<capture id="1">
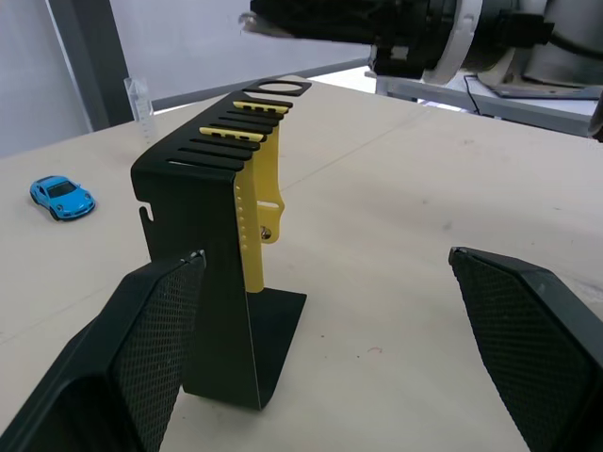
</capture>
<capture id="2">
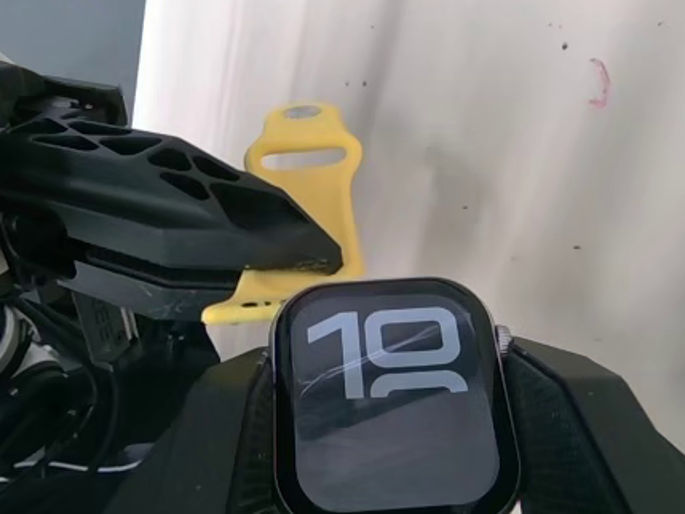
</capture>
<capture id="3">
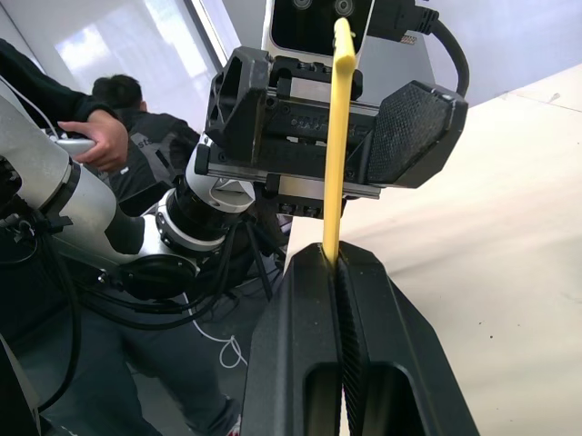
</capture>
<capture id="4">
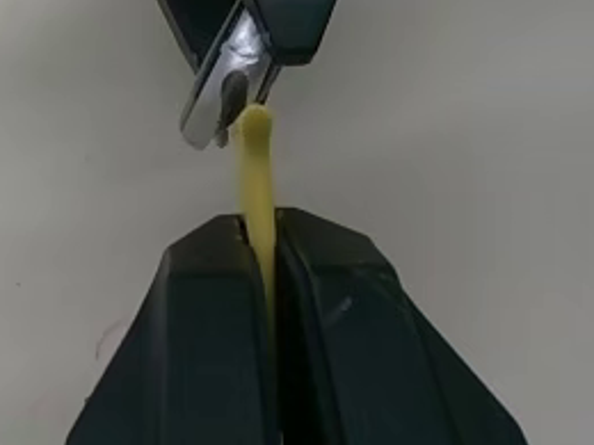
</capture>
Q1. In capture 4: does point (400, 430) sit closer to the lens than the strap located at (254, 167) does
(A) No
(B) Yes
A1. (B) Yes

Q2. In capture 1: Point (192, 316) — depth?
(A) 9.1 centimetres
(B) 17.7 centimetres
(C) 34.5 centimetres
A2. (A) 9.1 centimetres

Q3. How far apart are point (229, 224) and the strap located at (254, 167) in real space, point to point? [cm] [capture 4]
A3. 0.8 centimetres

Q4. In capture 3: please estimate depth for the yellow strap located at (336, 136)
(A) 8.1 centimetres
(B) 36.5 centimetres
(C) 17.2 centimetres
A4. (A) 8.1 centimetres

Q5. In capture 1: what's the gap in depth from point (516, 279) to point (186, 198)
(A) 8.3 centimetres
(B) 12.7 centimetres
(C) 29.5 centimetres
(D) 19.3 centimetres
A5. (A) 8.3 centimetres

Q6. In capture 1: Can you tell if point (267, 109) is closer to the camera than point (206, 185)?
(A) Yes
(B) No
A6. (B) No

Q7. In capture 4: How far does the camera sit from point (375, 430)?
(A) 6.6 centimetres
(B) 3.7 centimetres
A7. (A) 6.6 centimetres

